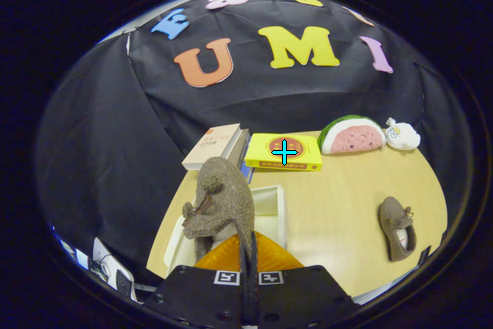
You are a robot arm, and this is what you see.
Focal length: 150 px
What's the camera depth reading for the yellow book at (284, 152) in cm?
50.9 cm.

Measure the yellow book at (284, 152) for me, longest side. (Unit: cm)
26.6 cm.

